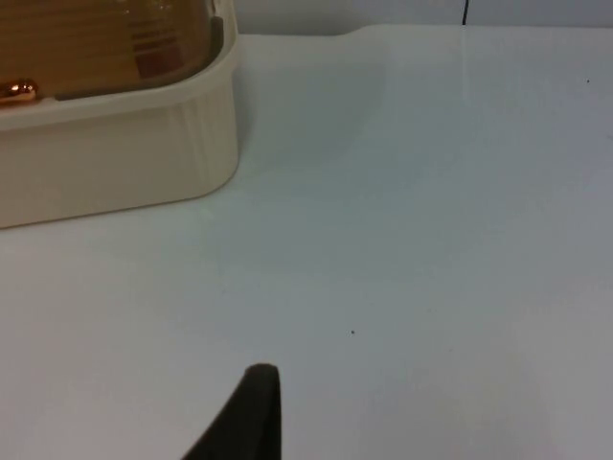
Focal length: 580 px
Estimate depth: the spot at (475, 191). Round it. The distance between the lens and the spot at (475, 191) is 53 cm.
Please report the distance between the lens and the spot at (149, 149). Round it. The range from the camera to the spot at (149, 149) is 48 cm.
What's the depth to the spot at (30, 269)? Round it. In camera coordinates, the spot at (30, 269) has a depth of 50 cm.
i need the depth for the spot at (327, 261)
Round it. From the lens, the spot at (327, 261) is about 49 cm away.
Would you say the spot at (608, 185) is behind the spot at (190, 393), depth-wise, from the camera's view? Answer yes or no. Yes
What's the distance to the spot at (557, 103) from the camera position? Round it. The depth of the spot at (557, 103) is 61 cm.
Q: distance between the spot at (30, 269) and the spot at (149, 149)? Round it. The spot at (149, 149) lies at a distance from the spot at (30, 269) of about 15 cm.
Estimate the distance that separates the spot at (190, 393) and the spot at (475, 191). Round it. distance from the spot at (190, 393) to the spot at (475, 191) is roughly 31 cm
